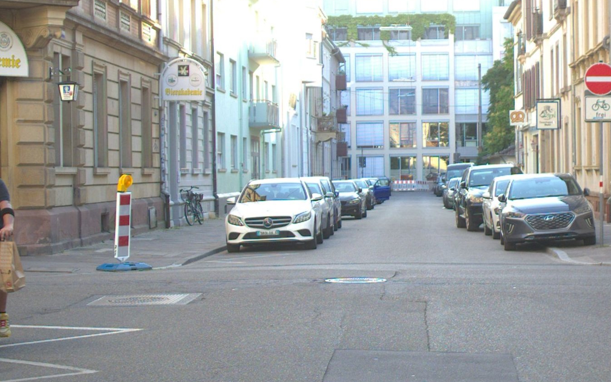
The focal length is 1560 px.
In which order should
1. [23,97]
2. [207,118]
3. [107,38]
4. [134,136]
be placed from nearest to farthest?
[23,97] < [107,38] < [134,136] < [207,118]

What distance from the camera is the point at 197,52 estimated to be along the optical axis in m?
45.4

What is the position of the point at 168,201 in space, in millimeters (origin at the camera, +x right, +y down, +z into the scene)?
(-3475, 259, 39790)

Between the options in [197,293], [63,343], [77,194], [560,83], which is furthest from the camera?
[560,83]

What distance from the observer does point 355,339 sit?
13253mm

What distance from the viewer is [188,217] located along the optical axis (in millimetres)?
43224

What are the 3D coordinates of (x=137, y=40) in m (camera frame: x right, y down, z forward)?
(-3.73, -3.34, 34.88)

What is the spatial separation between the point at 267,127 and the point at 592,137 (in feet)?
57.5

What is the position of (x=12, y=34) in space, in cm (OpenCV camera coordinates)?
(-509, -270, 2728)

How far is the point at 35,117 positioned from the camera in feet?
91.3

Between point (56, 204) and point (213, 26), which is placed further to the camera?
point (213, 26)

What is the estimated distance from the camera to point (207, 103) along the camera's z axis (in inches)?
1867

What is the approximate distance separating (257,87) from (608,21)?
20212 millimetres

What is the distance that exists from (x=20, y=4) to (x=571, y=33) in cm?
3392

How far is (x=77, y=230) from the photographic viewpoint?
96.0 feet

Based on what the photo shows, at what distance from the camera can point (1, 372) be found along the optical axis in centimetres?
1177

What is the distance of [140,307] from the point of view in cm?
1696

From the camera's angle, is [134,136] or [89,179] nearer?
[89,179]

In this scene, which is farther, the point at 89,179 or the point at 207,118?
the point at 207,118

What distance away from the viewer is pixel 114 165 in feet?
112

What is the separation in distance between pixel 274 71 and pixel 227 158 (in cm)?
1590

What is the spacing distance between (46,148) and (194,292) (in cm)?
1009

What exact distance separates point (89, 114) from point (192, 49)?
1324cm
